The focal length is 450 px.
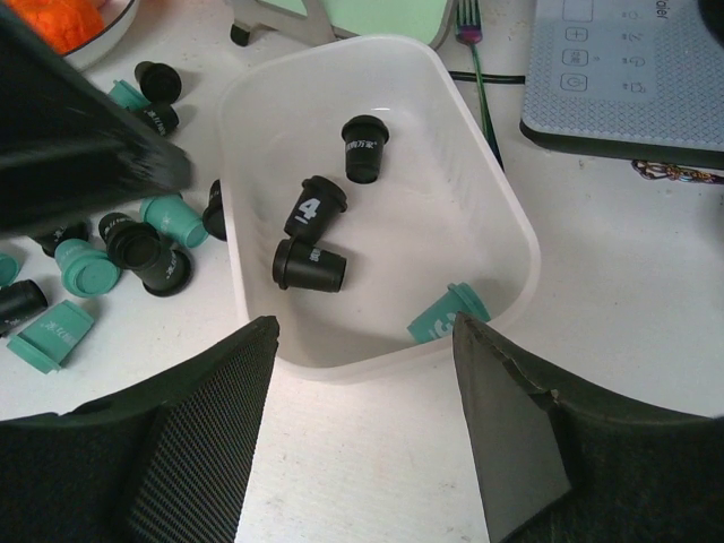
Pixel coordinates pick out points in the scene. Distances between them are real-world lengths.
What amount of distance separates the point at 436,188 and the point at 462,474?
0.195 meters

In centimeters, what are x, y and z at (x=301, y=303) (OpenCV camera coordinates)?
(-4.3, 2.0, 30.1)

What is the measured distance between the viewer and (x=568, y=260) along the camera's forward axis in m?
0.297

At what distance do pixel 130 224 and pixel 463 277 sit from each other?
0.769 ft

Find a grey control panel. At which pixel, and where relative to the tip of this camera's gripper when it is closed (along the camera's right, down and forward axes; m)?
[634,68], offset (0.192, -0.161, 0.156)

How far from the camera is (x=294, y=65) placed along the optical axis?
1.080 feet

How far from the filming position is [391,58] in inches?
13.08

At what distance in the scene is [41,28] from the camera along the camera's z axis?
412 millimetres

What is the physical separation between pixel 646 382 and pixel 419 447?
138 millimetres

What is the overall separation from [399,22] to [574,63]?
13.0 cm

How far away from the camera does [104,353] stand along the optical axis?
0.303 meters

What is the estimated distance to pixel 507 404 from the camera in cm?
9.4

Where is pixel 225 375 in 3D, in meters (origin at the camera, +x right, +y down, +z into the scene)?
(-0.031, 0.022, 0.098)

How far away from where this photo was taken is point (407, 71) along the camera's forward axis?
0.334 metres

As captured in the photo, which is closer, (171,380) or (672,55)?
(171,380)

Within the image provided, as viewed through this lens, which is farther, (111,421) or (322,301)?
(322,301)

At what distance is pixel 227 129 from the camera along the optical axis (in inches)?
12.27

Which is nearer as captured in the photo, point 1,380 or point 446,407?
point 446,407
